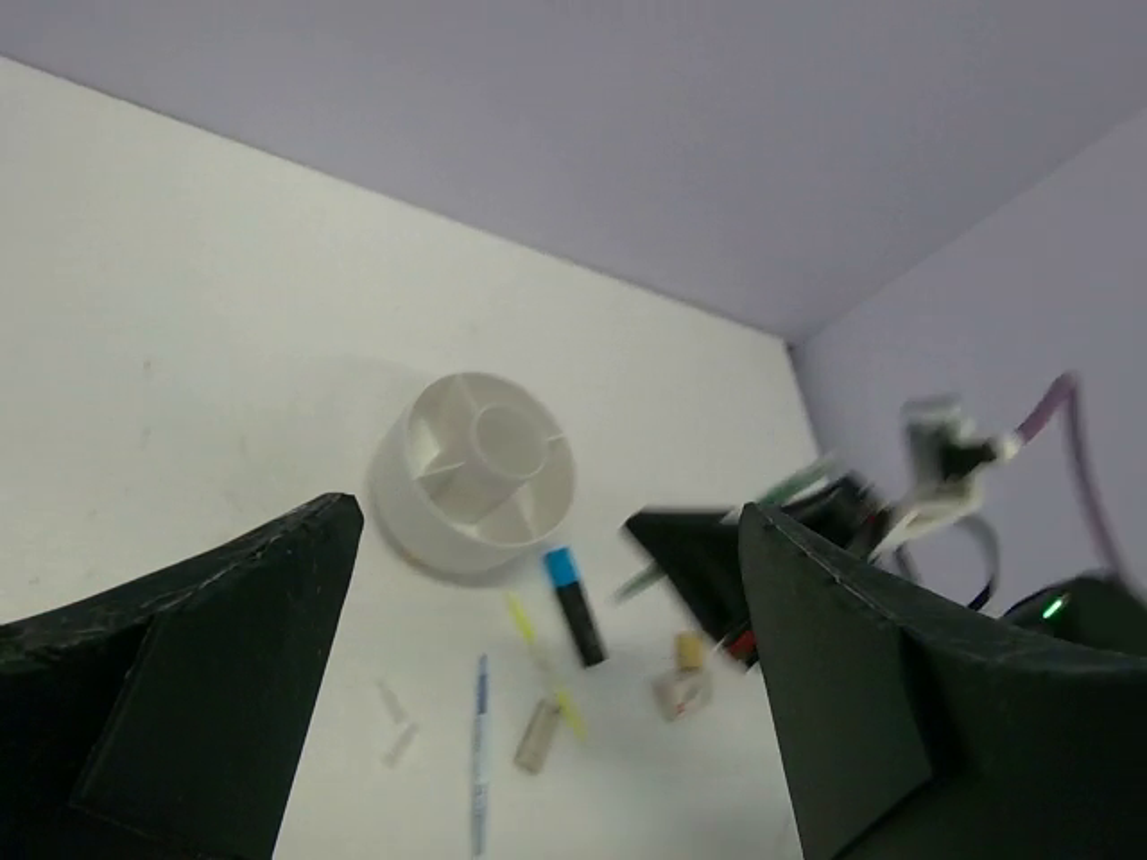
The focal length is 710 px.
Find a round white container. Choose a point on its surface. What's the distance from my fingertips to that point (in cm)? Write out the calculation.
Where the fingertips would meet: at (544, 515), depth ≈ 14.9 cm
Round white container: at (472, 473), depth ≈ 51.2 cm
Ahead = object depth - fingertip depth = 51.2 - 14.9 = 36.3 cm
Right of the fingertips ≈ -6.7 cm
Down from the fingertips ≈ 1.0 cm
Distance = √(ahead² + right² + down²) = √(36.3² + (-6.7)² + 1.0²) = 36.9 cm
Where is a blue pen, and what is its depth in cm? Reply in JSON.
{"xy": [479, 805], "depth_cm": 50.4}
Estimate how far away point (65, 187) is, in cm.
54.3
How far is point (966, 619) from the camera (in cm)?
8.5
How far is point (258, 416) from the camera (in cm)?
54.6
